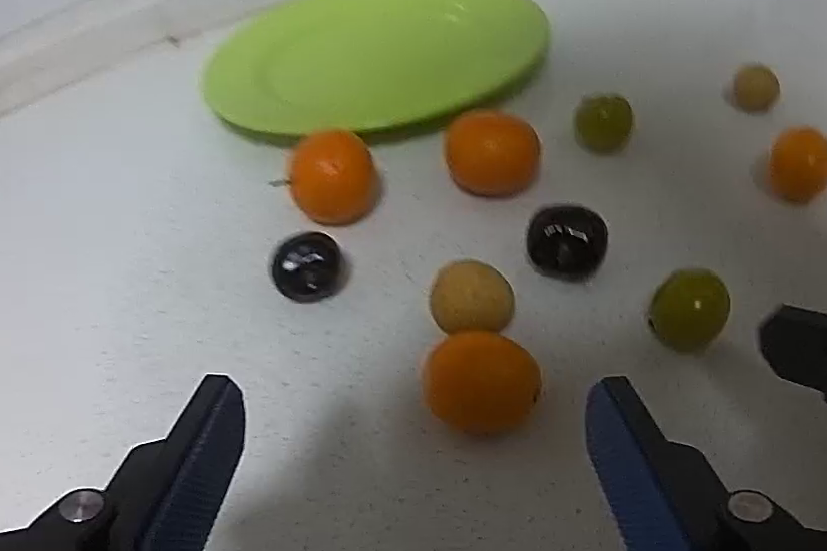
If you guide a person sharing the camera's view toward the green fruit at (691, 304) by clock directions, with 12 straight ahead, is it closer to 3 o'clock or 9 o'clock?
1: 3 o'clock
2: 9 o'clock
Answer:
1: 3 o'clock
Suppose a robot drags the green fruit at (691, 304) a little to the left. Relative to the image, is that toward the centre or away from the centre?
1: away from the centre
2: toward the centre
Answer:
2: toward the centre
